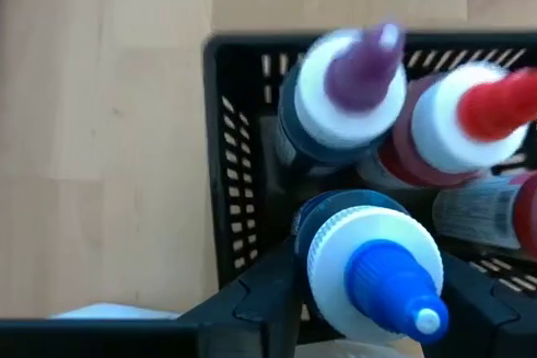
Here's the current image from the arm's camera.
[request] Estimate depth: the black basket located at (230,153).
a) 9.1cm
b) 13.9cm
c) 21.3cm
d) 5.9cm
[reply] b)
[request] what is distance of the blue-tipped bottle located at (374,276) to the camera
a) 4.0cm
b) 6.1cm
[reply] b)
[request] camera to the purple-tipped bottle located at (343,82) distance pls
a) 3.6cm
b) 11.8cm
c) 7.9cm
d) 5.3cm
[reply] c)
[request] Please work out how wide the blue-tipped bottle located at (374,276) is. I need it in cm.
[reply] 2.7cm
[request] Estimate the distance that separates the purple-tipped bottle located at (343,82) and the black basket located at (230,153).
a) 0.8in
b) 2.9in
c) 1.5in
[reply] b)
